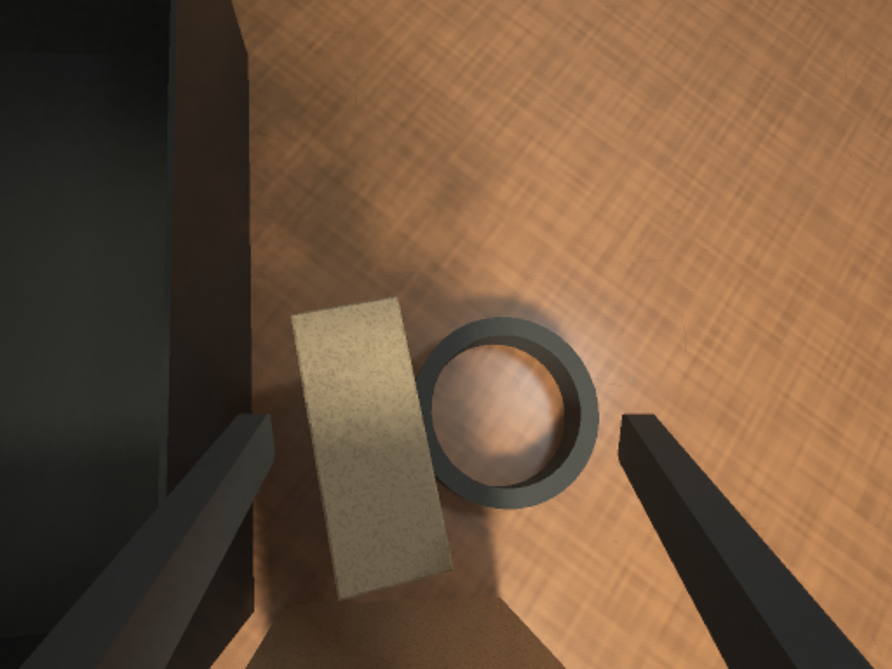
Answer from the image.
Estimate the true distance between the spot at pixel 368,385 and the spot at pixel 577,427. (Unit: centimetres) 14.6 centimeters
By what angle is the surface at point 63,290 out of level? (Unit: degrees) 0 deg
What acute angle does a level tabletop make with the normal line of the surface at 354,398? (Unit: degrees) 90 deg
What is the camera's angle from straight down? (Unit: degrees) 15 deg
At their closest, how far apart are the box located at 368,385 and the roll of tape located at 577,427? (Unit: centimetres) 0.5 centimeters
